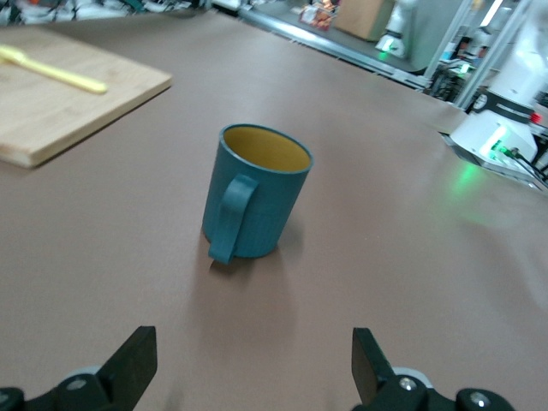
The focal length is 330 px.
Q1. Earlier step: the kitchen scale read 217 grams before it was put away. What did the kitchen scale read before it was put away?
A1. 217 grams

Q2. How far to the left or right of where the gripper is pointing is the board at (69,94)?
A2. 24.3 cm to the left

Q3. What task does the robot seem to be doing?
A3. It seems to be moving in to pick up the mug from the table.

Q4. How far does the TCP still need to travel forward to reach the level of the cup at (256,200)?
A4. 9.4 cm

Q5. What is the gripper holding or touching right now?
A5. The gripper is open and isn't holding or touching anything.

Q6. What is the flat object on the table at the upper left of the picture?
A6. It is a light wooden board with a yellow utensil lying on it.

